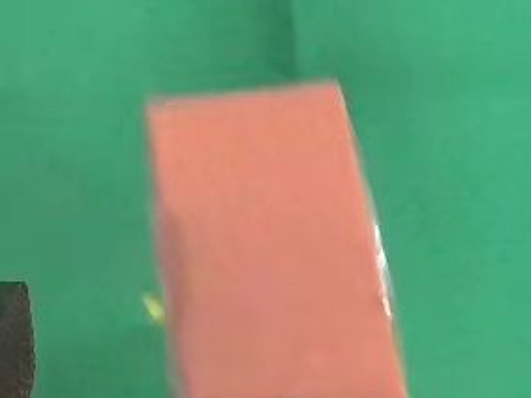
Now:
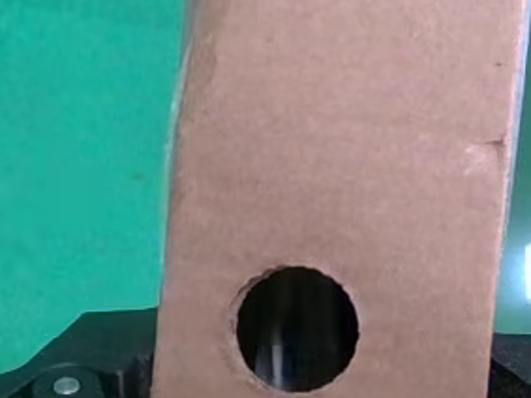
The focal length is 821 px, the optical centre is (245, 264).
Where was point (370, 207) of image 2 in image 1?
moved
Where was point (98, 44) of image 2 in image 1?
out of view
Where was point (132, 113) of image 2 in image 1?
out of view
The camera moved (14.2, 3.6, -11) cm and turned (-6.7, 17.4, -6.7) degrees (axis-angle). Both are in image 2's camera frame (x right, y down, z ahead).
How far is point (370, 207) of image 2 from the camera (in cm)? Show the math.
In image 1: it moved, so can't triangulate
Depth ≈ 12.0 cm
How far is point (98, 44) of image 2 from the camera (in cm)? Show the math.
In image 1: out of view, so can't triangulate
Depth ≈ 60.1 cm
